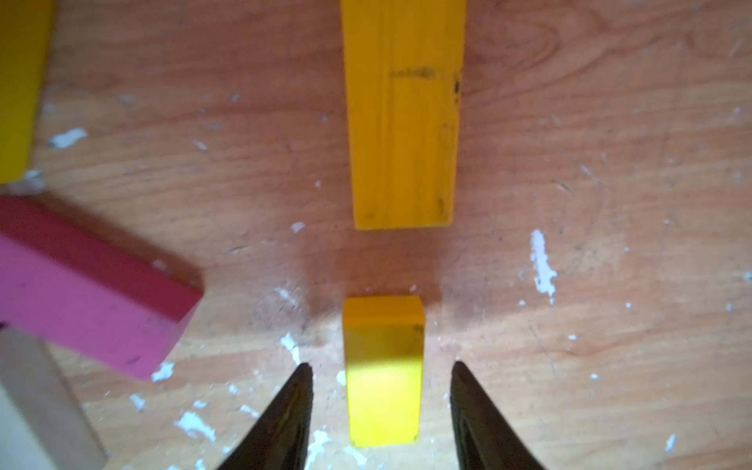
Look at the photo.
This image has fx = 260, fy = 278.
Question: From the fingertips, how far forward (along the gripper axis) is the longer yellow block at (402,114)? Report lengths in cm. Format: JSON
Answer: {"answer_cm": 1.1}

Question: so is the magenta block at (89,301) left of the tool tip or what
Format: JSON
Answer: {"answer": true}

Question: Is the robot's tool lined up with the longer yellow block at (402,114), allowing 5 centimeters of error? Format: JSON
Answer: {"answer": false}

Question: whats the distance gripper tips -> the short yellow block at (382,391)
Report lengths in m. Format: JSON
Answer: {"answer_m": 0.005}

